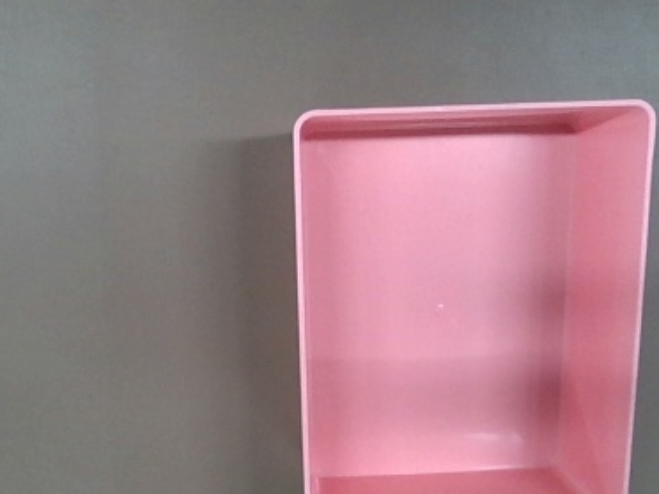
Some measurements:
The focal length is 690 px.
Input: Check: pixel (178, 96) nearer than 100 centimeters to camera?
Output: Yes.
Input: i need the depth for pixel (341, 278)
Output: Somewhere near 57.0 centimeters.
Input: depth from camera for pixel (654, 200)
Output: I'd say 58.7 centimeters.
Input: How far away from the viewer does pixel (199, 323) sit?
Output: It's roughly 56.7 centimeters from the lens.
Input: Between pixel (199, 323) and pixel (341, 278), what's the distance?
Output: Straight line: 12.4 centimeters.
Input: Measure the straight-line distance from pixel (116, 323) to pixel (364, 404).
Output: 22.2 centimeters or so.
